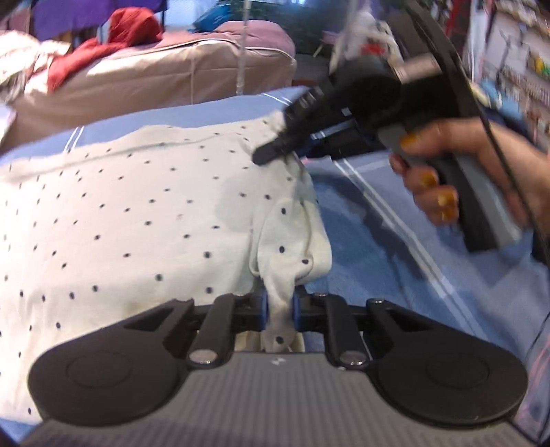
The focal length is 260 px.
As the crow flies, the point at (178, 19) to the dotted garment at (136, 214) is 2848 millimetres.
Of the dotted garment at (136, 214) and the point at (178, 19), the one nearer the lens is the dotted garment at (136, 214).
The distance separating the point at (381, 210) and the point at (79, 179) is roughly 297 millimetres.
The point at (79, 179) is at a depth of 190 millimetres.
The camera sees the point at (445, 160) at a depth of 128 millimetres.
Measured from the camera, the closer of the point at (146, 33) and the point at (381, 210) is the point at (381, 210).
